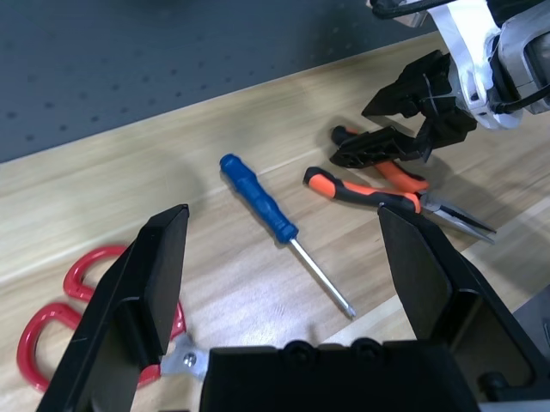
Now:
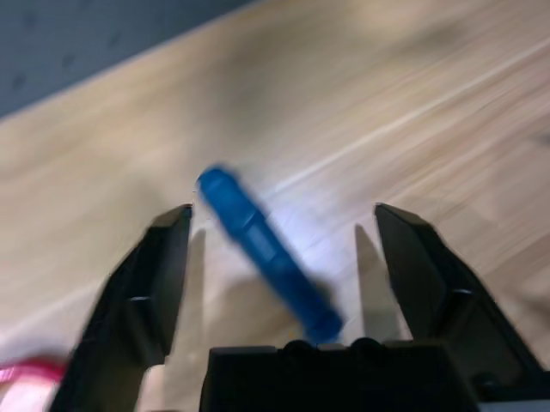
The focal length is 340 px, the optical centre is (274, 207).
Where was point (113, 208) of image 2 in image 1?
[170, 176]
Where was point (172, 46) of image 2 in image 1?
[205, 103]
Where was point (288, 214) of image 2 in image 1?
[269, 184]
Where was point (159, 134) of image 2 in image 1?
[197, 143]
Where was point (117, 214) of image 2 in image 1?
[172, 179]
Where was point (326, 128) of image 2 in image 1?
[289, 146]
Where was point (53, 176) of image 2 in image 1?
[135, 159]
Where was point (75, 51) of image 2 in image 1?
[159, 97]
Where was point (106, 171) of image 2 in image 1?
[167, 159]
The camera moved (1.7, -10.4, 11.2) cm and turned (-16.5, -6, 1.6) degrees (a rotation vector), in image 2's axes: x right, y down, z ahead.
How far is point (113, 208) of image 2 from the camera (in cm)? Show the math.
Match in image 1: (170, 176)
Lens distortion: small
With the camera's turn undone = (170, 176) rotated by (16.5, 6, -1.6) degrees = (200, 77)
Shift in y = 77 − 208 = -131 px
Pixels from centre = 77 − 207 = -130 px
Depth = (focal length × move down − pixels from centre × move ahead) / shift = (340 × (-10.4) − (-130) × 11.2) / (-131) = (-3536 − (-1456)) / (-131) = -2080 / (-131) = 15.9 cm
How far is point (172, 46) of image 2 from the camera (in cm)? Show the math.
Match in image 1: (205, 103)
Lens distortion: small
With the camera's turn undone = (205, 103) rotated by (16.5, 6, -1.6) degrees = (230, -13)
Shift in y = -13 − 46 = -59 px
Pixels from centre = -13 − 207 = -220 px
Depth = (focal length × move down − pixels from centre × move ahead) / shift = (340 × (-10.4) − (-220) × 11.2) / (-59) = (-3536 − (-2464)) / (-59) = -1072 / (-59) = 18.2 cm
